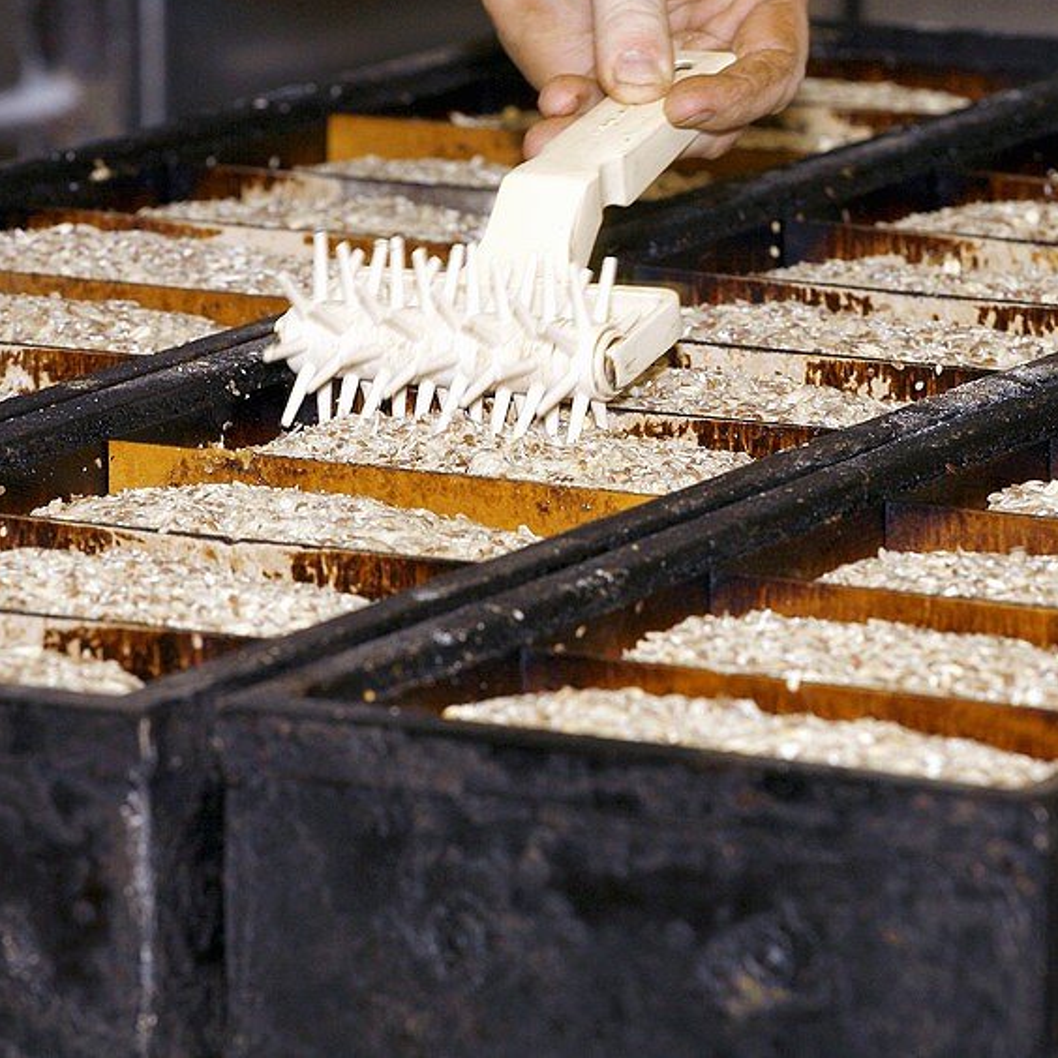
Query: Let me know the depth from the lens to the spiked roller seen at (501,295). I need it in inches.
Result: Approx. 63.3 inches.
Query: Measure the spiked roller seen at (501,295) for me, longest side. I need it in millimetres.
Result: Approx. 190 millimetres.
